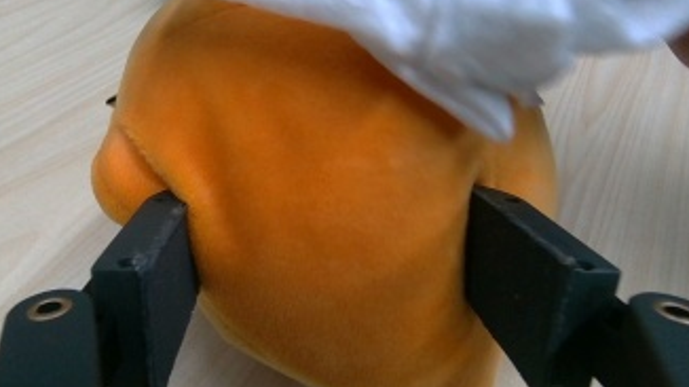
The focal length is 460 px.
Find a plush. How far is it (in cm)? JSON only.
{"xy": [322, 168], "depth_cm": 7.7}
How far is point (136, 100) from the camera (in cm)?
9.0
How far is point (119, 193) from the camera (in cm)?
9.3
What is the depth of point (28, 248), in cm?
17.2
